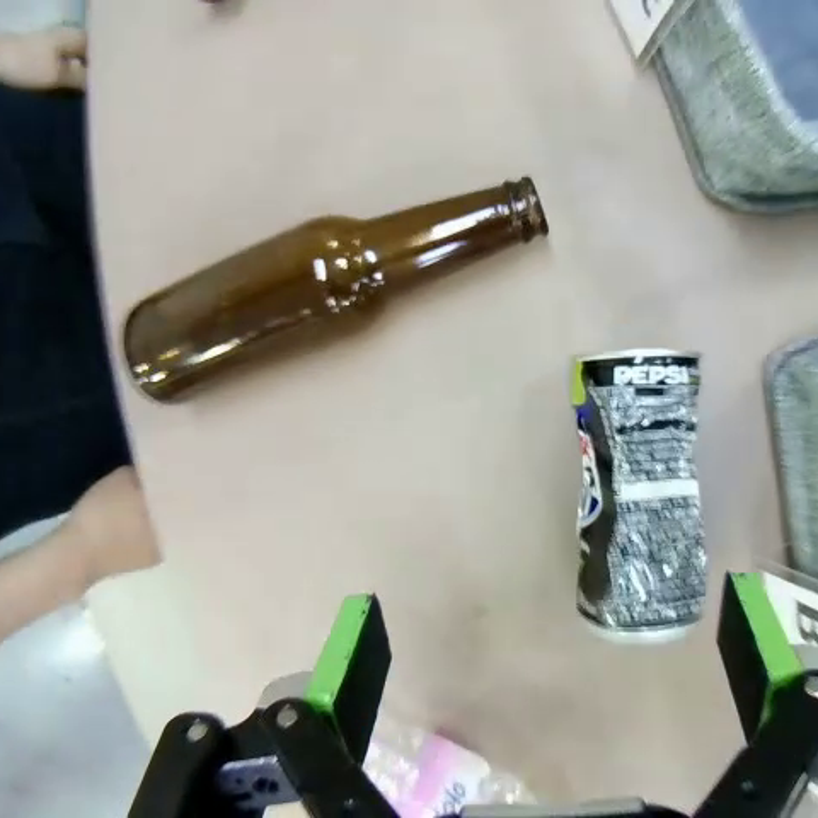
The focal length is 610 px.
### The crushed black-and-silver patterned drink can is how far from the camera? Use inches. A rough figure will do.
8

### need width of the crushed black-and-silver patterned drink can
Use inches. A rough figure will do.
2

